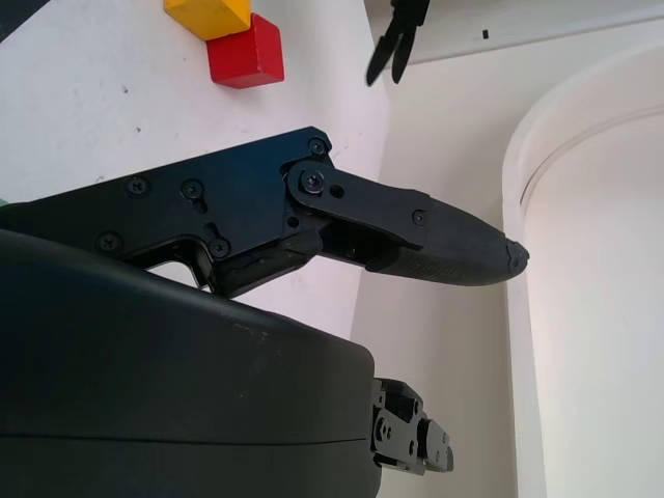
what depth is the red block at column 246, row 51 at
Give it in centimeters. about 34.0 cm
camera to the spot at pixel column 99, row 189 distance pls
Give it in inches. about 2.8 in
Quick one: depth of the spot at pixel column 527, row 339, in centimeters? about 67.4 cm
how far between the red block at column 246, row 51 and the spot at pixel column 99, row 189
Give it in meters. about 0.313 m
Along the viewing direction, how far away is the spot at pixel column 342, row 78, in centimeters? about 65.1 cm
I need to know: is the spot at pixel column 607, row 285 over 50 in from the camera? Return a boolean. false
